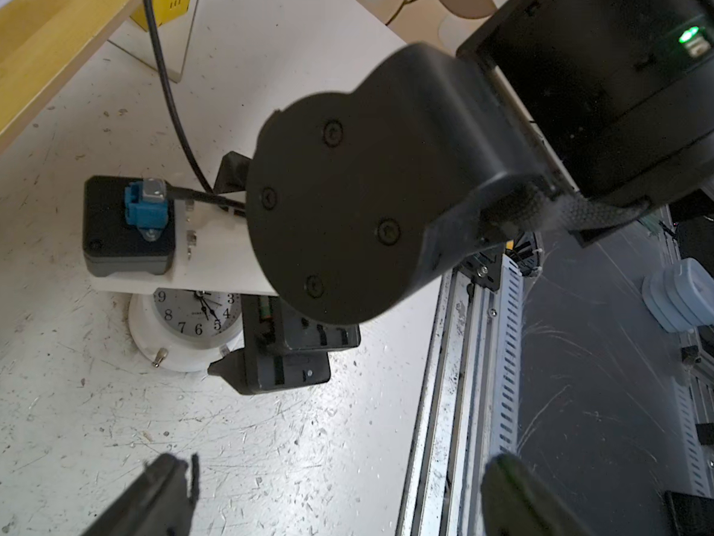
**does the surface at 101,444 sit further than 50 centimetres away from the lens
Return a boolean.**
false

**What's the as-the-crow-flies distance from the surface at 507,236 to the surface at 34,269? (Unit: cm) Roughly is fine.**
32

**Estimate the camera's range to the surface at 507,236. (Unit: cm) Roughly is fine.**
12

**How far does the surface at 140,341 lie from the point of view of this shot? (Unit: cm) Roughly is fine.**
29

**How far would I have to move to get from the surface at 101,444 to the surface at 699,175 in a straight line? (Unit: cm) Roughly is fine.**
33

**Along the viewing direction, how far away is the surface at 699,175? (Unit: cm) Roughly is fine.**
12

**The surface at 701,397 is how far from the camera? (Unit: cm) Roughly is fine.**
70

